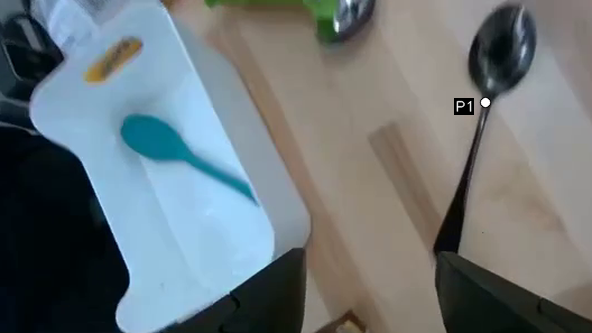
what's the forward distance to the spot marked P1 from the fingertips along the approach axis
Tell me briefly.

6.3 inches forward.

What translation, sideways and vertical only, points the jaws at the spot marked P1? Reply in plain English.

3.5 inches to the right and 1.3 inches up, then it's aligned.

